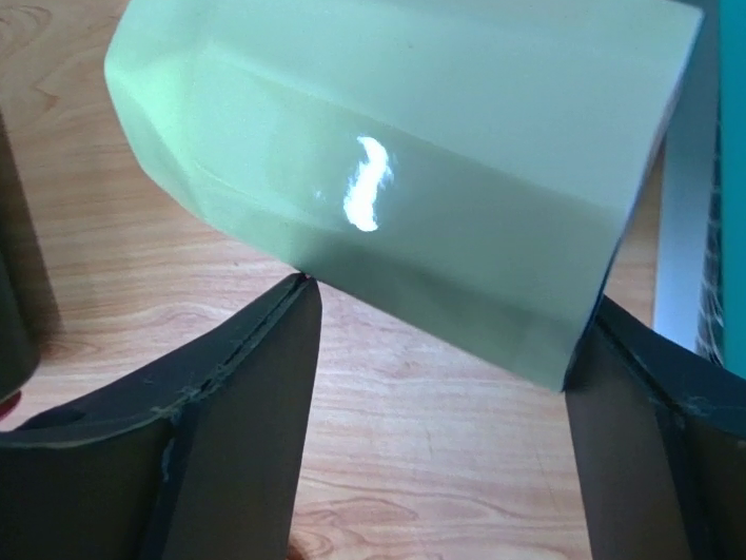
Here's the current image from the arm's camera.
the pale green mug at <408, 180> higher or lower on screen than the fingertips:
higher
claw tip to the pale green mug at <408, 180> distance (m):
0.043
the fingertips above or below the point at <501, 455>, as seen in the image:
above
